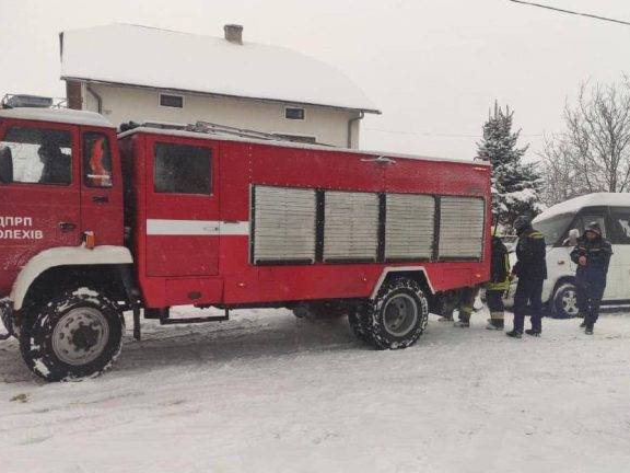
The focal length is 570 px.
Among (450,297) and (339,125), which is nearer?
(450,297)

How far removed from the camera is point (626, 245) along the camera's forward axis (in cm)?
1189

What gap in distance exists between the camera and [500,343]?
852cm

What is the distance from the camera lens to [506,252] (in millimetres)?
9601

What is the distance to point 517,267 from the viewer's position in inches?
362

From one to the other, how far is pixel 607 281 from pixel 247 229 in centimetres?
845

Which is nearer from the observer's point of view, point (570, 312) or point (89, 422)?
point (89, 422)

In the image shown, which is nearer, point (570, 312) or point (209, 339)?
point (209, 339)

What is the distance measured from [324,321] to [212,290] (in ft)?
11.9

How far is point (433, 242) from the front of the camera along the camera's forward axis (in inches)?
334

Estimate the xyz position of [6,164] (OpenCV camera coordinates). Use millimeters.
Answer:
(-3224, -750, 6173)

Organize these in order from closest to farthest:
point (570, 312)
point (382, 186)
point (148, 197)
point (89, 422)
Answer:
point (89, 422), point (148, 197), point (382, 186), point (570, 312)

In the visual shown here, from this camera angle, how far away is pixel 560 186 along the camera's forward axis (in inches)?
1441

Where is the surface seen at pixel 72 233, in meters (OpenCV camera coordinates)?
(-2.70, -0.03, 6.54)

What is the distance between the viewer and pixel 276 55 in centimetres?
2739

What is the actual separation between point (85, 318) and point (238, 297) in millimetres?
1752

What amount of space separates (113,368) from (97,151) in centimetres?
259

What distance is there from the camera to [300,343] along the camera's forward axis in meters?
8.68

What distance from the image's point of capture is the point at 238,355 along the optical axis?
25.9 ft

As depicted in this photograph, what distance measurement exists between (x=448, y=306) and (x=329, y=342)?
79.1 inches

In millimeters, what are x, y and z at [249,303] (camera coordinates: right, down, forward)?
(-831, 865, 7395)

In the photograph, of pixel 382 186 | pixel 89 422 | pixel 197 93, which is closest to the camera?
pixel 89 422

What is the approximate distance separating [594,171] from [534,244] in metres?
19.9
